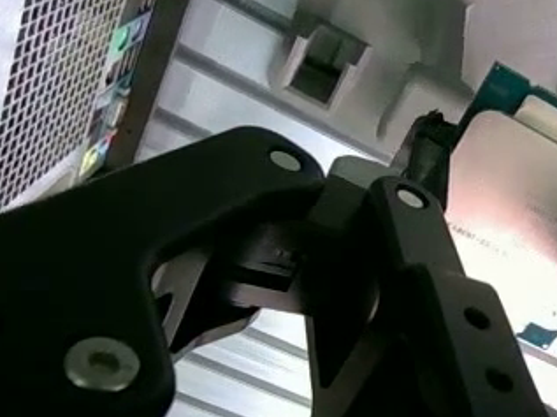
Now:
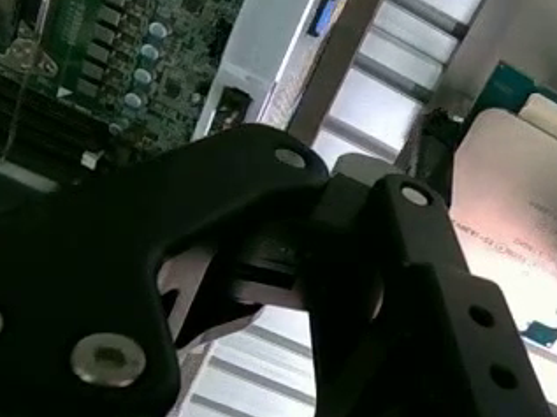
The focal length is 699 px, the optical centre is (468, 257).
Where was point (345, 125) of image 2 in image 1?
[204, 58]
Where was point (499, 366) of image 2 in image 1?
on the gripper
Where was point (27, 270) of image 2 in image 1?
on the gripper
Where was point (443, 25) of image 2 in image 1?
out of view
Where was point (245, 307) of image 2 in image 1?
on the gripper
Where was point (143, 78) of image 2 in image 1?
out of view
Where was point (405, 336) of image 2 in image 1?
on the gripper
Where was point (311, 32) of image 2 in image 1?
out of view
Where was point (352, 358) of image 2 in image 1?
on the gripper
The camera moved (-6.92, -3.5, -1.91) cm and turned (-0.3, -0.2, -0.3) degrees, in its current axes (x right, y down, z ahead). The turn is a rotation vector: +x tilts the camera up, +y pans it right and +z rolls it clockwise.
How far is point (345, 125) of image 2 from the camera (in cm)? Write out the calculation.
Match in image 1: (204, 58)
Lens distortion: small
Without the rotation = (204, 58) rotated by (0.3, 0.2, 0.3) degrees = (207, 53)
Disparity in x = 207 - 345 = -138 px
Pixels from centre = 207 - 468 = -261 px
Depth = (focal length * move right - pixels from centre * move ahead) / disparity = (699 * (-6.92) - (-261) * (-1.91)) / (-138) = (-4837.08 - 498.51) / (-138) = -5335.59 / (-138) = 38.7 cm
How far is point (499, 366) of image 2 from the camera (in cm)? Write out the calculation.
Match in image 1: it moves with the camera, so can't triangulate
Depth by eye ~ 8.4 cm
